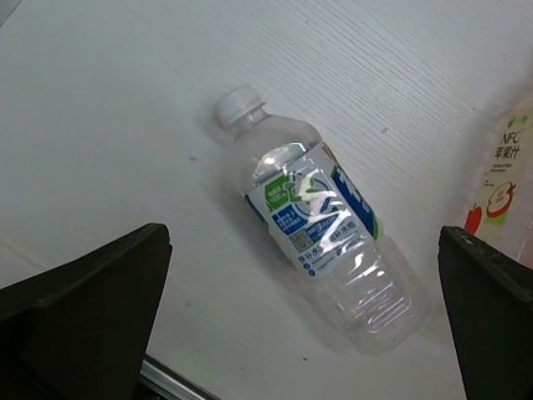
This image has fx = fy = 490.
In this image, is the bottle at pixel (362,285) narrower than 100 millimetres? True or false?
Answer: true
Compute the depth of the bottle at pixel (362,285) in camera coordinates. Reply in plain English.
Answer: Looks like 309 millimetres.
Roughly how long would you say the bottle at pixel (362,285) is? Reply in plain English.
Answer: Roughly 192 millimetres.
